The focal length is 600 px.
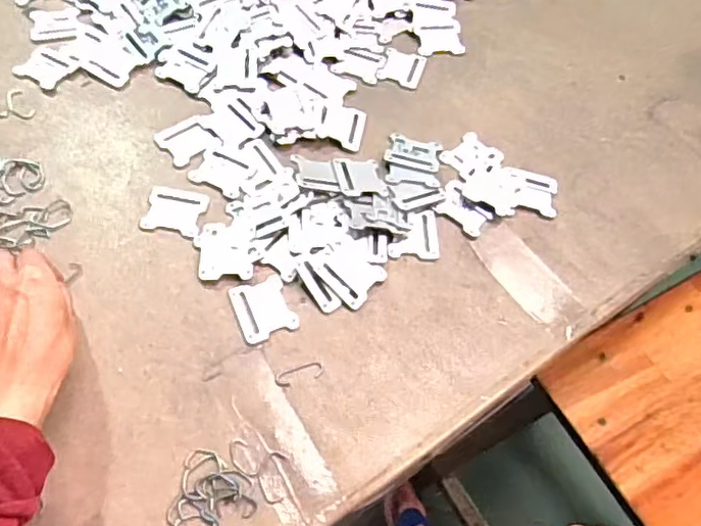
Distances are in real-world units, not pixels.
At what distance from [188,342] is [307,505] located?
0.149 metres

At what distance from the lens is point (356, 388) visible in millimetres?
461

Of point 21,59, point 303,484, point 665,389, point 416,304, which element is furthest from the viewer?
point 665,389

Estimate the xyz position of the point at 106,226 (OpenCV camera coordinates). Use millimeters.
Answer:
(-208, -31, 504)

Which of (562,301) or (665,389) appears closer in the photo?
(562,301)

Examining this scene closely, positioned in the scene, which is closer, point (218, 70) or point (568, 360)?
point (218, 70)

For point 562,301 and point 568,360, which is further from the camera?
point 568,360

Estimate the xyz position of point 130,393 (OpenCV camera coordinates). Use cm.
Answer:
(-16.3, 9.6, 44.1)

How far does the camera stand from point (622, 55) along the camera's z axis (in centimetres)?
67.5

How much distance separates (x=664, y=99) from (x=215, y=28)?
472 millimetres

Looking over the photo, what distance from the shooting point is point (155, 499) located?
1.341ft

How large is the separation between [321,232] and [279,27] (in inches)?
9.54

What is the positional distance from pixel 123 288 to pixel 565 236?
1.257ft

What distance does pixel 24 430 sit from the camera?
33.8 cm

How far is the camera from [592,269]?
1.754 feet

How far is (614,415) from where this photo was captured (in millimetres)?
643

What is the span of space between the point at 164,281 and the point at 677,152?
0.504 meters

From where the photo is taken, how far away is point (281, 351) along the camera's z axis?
467 mm

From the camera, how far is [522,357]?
484mm

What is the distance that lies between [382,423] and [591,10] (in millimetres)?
557

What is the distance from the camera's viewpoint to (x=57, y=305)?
39.9cm

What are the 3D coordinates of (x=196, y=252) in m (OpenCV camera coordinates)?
(-0.129, -0.009, 0.499)

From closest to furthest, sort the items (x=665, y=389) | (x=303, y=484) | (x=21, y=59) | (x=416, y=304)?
(x=303, y=484), (x=416, y=304), (x=21, y=59), (x=665, y=389)
